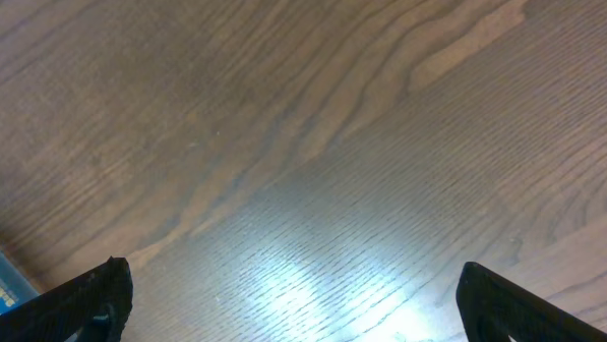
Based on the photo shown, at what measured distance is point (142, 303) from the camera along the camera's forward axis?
30.2 cm

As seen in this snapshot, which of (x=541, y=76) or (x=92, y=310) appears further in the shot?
(x=541, y=76)

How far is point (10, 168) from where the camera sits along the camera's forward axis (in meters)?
0.27

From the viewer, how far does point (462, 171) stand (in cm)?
28.0

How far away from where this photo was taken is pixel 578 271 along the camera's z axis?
0.30 meters

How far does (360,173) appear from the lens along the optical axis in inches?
11.00

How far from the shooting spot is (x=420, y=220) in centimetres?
28.9

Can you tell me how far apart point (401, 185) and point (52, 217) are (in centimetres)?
30.7

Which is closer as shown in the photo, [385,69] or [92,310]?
[92,310]

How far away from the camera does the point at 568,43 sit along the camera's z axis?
10.22 inches

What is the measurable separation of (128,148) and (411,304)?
28.6 cm

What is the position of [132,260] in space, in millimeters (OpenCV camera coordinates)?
(-154, 80, 293)

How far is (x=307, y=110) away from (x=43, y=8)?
0.22 metres

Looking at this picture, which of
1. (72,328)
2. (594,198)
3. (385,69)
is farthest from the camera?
(594,198)

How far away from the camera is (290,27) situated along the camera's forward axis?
0.25 meters

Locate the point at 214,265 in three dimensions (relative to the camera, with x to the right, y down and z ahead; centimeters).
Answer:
(-8.0, 8.4, 29.5)

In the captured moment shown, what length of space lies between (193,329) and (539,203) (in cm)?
33.0

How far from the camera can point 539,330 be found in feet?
0.22

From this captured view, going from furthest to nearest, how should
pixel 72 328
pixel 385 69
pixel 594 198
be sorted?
pixel 594 198
pixel 385 69
pixel 72 328

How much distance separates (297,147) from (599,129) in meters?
0.25

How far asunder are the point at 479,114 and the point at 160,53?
0.26m

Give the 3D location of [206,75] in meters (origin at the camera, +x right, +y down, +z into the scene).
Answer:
(-0.078, -0.076, 0.261)
